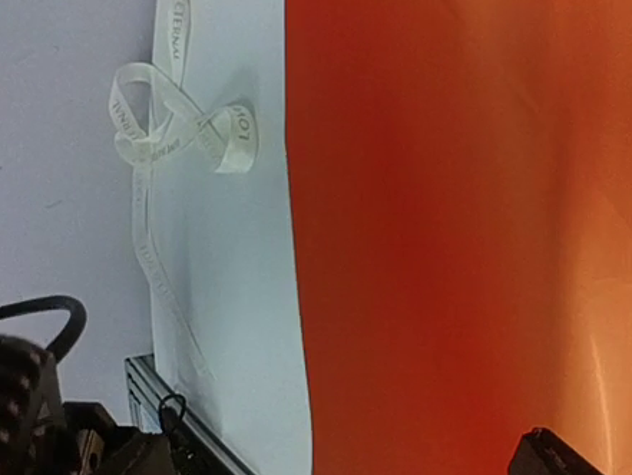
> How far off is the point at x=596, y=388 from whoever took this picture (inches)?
7.3 in.
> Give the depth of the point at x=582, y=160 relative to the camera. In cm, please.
Roughly 18.4 cm.
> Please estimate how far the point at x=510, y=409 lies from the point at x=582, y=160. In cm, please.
That's roughly 11.6 cm.
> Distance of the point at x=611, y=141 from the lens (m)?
Its depth is about 0.172 m.
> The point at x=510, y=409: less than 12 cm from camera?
No
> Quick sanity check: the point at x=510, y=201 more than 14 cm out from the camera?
Yes
